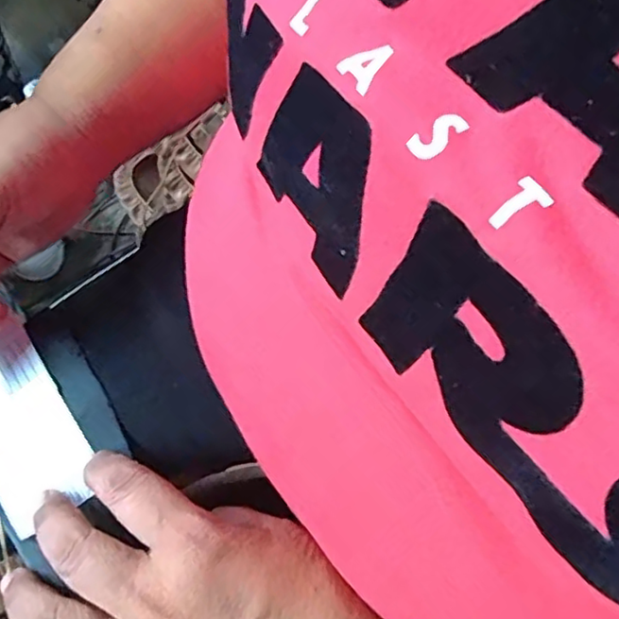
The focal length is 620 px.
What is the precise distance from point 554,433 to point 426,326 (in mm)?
38

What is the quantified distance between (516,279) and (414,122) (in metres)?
0.042

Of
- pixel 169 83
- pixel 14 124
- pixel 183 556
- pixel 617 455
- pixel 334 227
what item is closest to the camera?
pixel 617 455

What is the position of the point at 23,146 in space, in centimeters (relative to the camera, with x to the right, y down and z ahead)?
(-12.0, -6.8, 24.6)

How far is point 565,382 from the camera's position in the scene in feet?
0.416

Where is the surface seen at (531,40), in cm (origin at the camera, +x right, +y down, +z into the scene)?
(4.7, -5.7, 13.0)

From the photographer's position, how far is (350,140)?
0.504ft

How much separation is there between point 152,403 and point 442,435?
17.5 centimetres

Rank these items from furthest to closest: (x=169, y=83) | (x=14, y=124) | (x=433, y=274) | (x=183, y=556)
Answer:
1. (x=169, y=83)
2. (x=14, y=124)
3. (x=183, y=556)
4. (x=433, y=274)

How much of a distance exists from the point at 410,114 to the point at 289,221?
63 mm

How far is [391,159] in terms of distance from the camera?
14.3 cm

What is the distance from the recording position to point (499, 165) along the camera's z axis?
129mm

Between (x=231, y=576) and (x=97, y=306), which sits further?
(x=97, y=306)

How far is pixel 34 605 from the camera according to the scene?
0.221 metres

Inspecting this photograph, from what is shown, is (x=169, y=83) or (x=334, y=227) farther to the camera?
(x=169, y=83)

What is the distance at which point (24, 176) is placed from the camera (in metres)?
0.246

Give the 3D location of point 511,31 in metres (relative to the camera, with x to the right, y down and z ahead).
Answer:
(0.043, -0.060, 0.132)

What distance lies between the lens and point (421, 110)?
138 mm

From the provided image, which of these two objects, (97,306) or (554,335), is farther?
(97,306)

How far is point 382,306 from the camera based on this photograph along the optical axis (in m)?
0.168

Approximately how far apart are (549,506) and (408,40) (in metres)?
0.111

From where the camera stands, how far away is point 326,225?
6.93 inches

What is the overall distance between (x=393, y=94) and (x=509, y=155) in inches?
1.22
